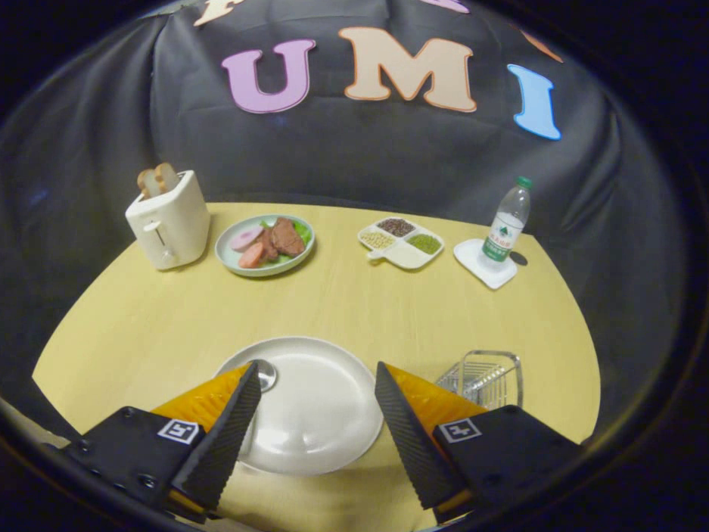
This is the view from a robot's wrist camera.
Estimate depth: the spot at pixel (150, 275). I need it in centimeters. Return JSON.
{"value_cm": 42.9}
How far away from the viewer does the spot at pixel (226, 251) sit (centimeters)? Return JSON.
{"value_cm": 49.1}
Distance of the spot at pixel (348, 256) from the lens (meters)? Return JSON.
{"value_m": 0.508}
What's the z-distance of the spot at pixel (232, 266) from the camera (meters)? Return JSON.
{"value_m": 0.426}
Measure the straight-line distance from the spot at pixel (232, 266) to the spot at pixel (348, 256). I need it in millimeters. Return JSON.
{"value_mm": 231}
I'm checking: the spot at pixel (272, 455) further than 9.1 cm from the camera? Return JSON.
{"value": true}
